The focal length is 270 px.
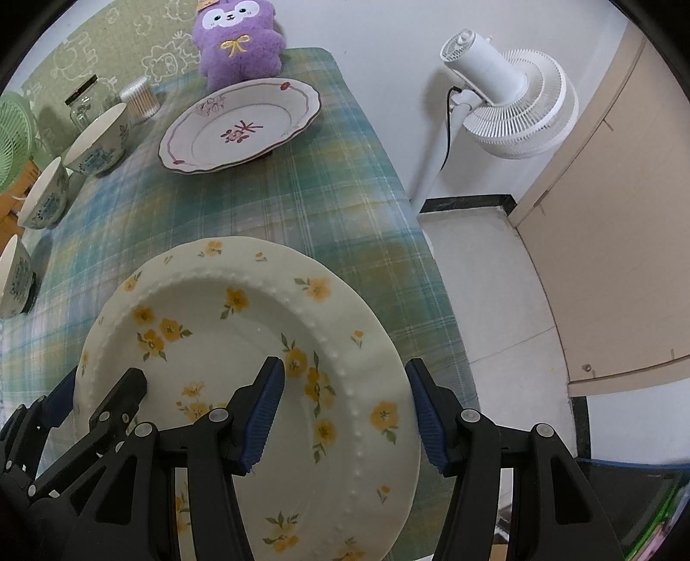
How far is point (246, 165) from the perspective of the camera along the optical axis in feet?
0.723

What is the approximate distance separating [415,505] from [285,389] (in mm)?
119

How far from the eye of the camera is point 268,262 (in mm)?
124

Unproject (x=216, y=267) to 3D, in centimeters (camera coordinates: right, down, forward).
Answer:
(-6.5, -1.4, 12.5)

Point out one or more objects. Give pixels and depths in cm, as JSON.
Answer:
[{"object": "white fan", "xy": [509, 112], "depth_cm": 32.9}]

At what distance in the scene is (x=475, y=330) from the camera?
91.0cm

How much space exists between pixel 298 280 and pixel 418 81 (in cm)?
64.2

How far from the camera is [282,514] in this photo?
99 millimetres

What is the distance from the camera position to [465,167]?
32.07 inches

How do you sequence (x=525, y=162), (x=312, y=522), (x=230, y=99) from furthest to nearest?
(x=525, y=162) > (x=230, y=99) > (x=312, y=522)

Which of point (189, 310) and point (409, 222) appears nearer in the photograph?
point (189, 310)

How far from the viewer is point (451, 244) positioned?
102.2cm

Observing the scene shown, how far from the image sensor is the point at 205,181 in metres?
0.216

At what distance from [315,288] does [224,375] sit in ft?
0.229

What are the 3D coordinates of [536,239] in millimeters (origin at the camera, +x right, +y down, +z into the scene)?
(856, -246, 931)

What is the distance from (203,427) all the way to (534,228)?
1.277 m

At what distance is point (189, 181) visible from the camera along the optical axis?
0.217 metres

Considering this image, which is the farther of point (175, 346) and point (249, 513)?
point (175, 346)
